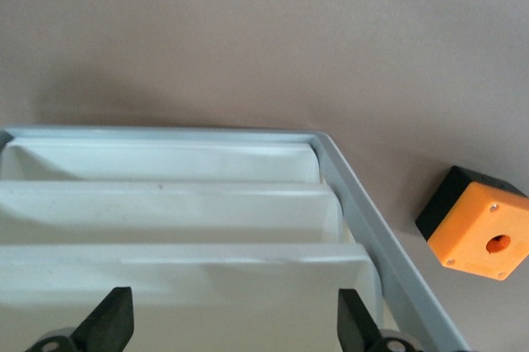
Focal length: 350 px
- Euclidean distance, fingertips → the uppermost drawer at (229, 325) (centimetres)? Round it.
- The fingertips are 4cm from the uppermost drawer at (229, 325).
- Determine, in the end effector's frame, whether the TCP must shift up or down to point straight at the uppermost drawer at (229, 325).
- To aim directly at the uppermost drawer at (229, 325), the end effector must shift, in its own frame, down.
